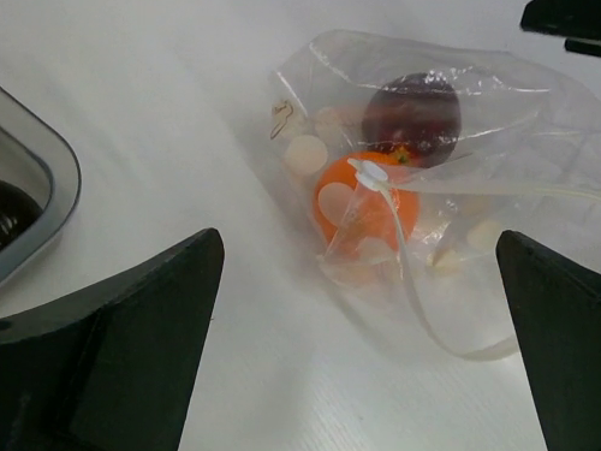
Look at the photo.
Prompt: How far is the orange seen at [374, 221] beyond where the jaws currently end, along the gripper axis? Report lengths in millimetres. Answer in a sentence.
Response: The gripper's remaining advance to be level with the orange seen at [374, 221] is 97 mm.

